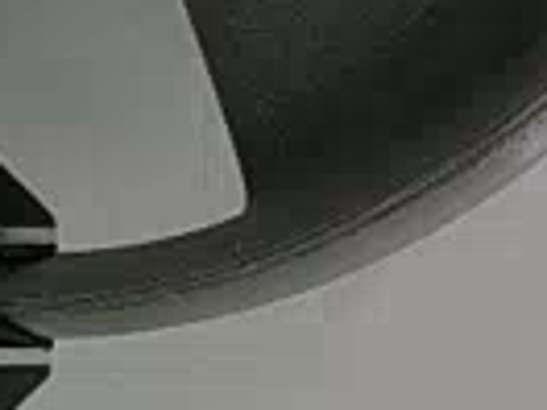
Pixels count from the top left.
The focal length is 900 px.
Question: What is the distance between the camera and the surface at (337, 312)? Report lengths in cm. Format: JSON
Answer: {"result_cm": 25.6}

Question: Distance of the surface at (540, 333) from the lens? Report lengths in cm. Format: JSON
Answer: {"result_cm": 24.9}

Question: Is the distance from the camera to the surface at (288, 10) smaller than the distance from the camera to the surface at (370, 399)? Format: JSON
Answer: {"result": true}

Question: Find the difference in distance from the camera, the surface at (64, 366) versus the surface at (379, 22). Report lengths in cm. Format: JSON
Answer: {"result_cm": 10.8}

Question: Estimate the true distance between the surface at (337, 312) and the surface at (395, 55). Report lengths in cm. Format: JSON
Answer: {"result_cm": 11.4}

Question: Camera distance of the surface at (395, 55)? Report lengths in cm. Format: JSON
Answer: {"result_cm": 15.7}

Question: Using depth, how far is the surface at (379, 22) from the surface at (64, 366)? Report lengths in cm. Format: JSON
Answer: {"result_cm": 15.5}

